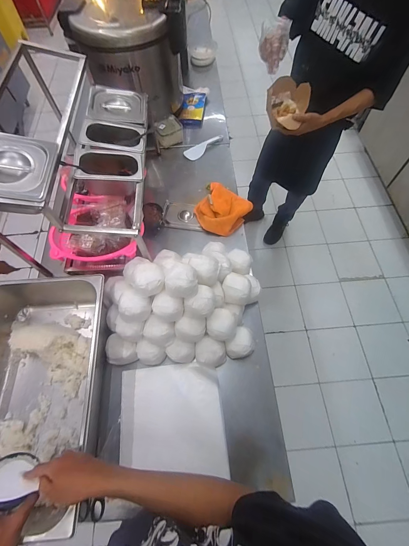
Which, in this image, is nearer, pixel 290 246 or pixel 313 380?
pixel 313 380

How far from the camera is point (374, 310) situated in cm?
165.2

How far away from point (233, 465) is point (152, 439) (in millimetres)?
205

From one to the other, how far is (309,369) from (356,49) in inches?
54.91

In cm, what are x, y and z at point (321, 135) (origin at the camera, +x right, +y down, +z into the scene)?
(54.6, -64.0, 122.6)

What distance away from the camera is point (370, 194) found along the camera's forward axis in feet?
6.859

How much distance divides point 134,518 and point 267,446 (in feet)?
1.109

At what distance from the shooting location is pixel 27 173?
0.569 meters

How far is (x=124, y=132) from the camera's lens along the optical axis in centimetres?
82.4

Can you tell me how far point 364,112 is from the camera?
2.204 metres

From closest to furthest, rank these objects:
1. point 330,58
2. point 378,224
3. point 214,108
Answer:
point 330,58 < point 214,108 < point 378,224

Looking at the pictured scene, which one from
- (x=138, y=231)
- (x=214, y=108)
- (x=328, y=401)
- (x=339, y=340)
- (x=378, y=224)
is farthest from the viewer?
(x=378, y=224)

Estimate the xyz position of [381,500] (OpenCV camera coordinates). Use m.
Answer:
(0.813, 1.045, 1.208)

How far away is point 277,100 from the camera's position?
2.926 ft

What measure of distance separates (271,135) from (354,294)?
110.5 cm

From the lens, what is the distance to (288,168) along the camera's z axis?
1.434 meters

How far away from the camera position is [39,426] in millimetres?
670

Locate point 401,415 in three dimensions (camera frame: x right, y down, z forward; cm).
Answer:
(102.3, 74.3, 136.9)

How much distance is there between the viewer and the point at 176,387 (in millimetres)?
688

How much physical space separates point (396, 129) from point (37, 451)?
2520mm

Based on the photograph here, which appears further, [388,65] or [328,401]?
[328,401]

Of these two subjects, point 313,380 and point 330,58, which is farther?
point 313,380

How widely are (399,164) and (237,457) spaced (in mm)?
2071
